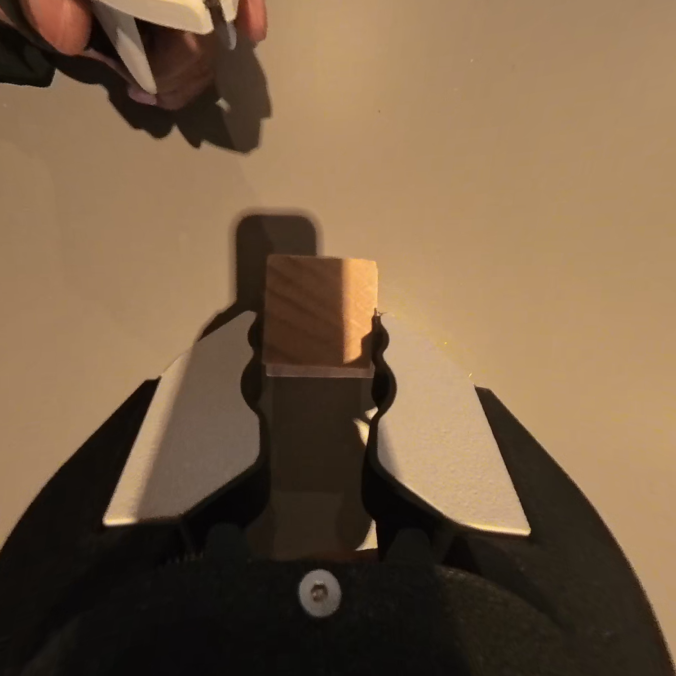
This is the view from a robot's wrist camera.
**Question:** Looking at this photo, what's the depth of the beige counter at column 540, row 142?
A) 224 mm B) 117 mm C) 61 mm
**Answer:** A

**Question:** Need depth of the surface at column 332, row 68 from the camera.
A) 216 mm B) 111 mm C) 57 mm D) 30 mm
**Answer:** A

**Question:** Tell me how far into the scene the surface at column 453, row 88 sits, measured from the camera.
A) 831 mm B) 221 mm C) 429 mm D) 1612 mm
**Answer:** B

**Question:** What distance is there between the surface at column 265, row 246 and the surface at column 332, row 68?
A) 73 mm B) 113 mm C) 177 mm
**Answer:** B

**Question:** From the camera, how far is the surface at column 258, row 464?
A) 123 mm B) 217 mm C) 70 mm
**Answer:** C

